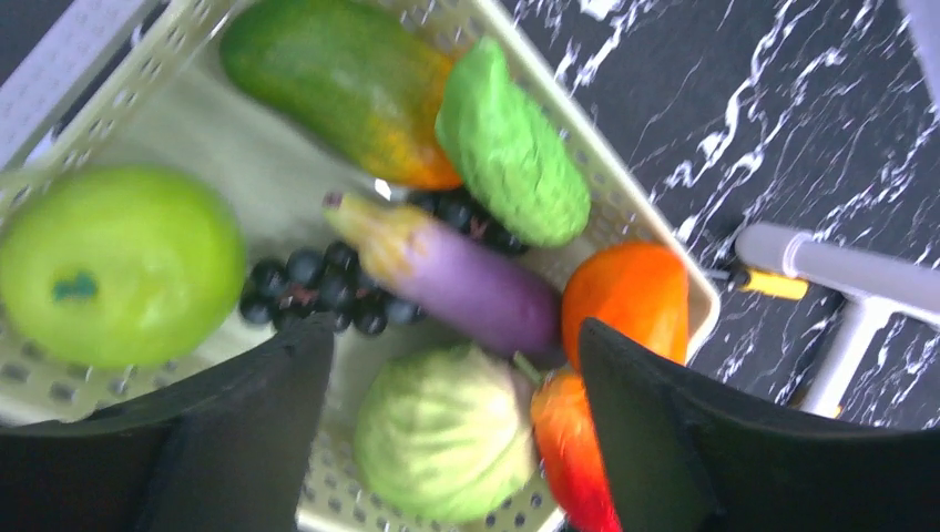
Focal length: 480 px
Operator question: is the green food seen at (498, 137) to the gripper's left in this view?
No.

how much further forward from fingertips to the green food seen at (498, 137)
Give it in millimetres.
62 millimetres.

